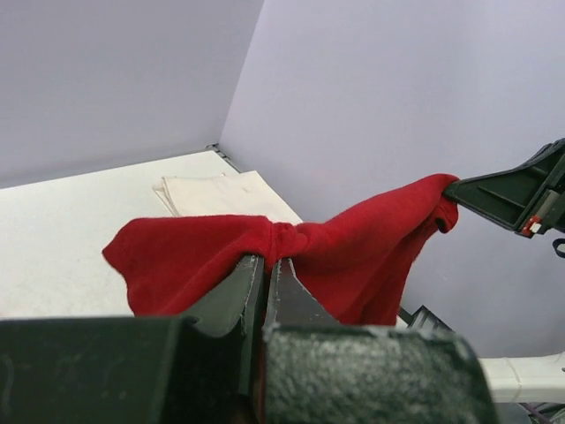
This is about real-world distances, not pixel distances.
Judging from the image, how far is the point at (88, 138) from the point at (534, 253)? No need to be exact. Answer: 37 in
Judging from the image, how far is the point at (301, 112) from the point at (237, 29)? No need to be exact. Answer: 10 in
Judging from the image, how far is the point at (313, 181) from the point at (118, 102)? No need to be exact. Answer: 19 in
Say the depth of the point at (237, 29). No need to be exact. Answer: 33 in
